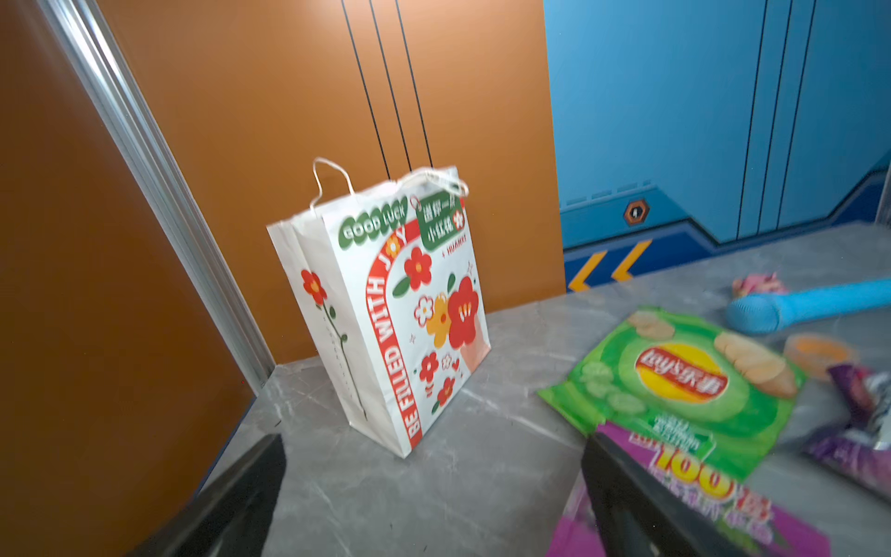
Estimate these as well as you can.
**Which side of the image, right or left, is farther from the green chips bag seen at 679,379?**
left

**If the camera wanted to lean toward the green chips bag seen at 679,379, which way would it lean, left or right?**
right

